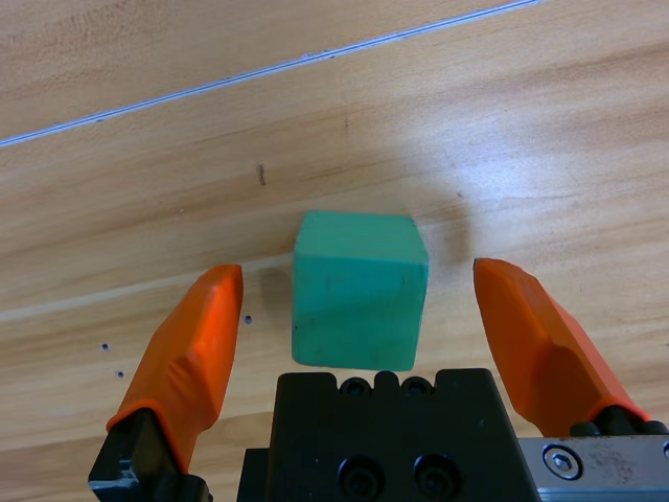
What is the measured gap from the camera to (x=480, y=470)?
0.061 metres

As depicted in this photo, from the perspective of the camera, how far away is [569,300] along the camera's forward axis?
167 millimetres

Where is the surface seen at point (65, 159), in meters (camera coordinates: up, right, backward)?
(0.035, -0.100, -0.152)

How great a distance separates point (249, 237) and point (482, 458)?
12.0 centimetres

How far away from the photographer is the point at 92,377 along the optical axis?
0.637 feet

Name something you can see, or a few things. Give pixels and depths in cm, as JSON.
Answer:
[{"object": "green cube", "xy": [358, 290], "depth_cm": 12.2}]

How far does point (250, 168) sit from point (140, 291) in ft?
0.241

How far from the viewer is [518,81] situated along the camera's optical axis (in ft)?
0.442

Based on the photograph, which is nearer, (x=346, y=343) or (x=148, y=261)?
(x=346, y=343)

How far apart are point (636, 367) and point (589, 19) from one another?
14.4 cm

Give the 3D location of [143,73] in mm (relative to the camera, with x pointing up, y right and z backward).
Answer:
(62, -65, -139)

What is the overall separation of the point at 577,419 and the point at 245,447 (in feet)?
0.548

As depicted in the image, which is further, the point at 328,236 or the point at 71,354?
the point at 71,354

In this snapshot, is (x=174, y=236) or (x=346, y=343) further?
(x=174, y=236)

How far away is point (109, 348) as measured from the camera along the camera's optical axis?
0.187 m

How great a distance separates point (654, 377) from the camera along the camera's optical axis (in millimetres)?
180

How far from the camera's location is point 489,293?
12.7 cm

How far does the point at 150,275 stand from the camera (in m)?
0.170
